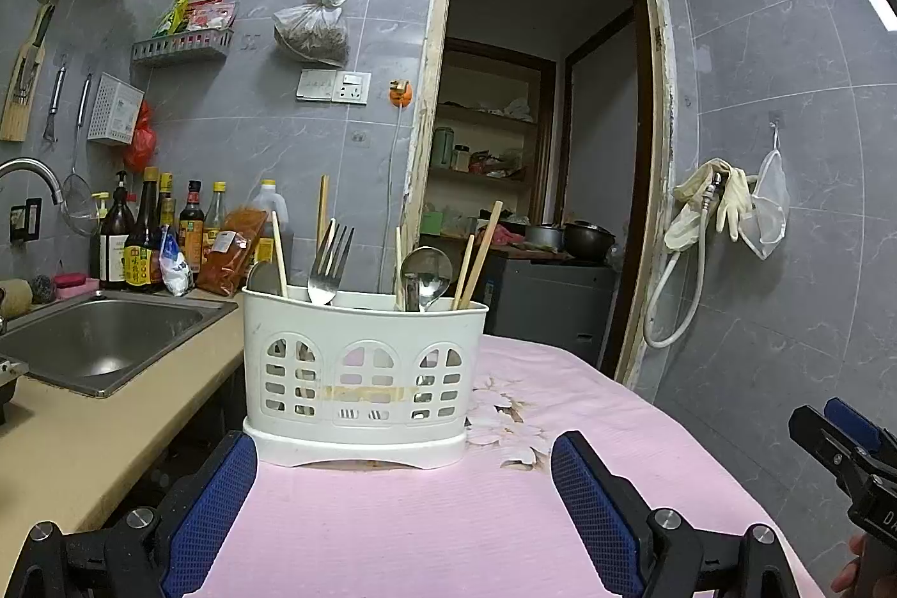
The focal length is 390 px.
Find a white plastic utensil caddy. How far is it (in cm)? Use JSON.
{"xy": [350, 379], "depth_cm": 26.7}
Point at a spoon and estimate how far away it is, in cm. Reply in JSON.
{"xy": [428, 272], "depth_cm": 31.2}
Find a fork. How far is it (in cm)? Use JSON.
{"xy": [328, 267], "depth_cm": 30.1}
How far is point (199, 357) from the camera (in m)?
0.440
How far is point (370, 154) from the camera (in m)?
0.853
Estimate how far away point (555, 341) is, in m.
1.382
